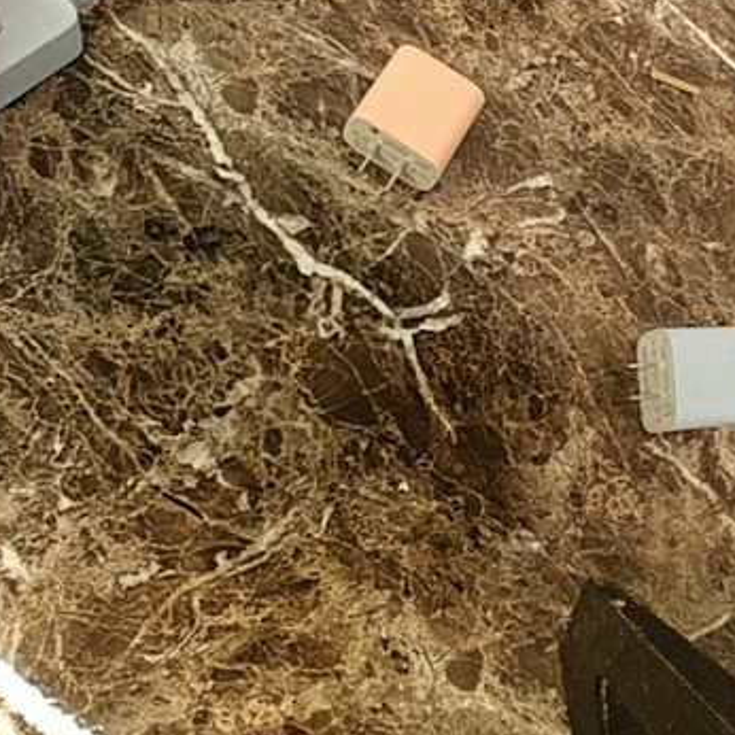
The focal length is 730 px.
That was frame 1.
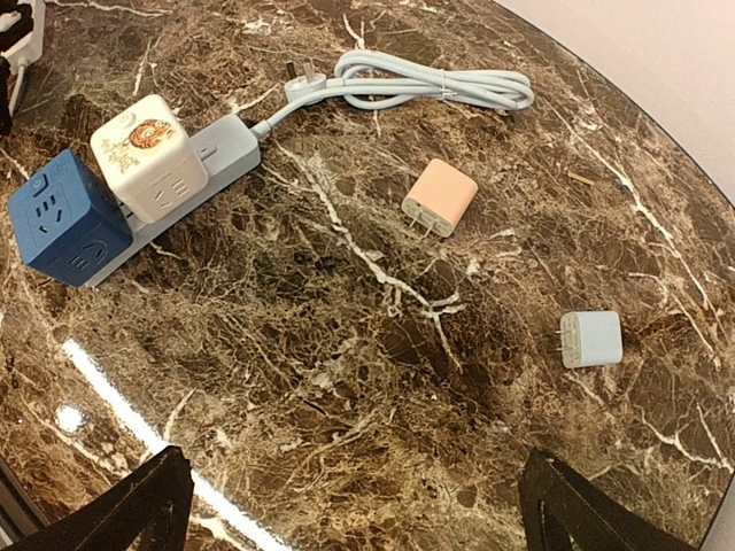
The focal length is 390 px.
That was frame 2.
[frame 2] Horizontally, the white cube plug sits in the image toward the right.
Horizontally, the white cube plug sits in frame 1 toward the right.
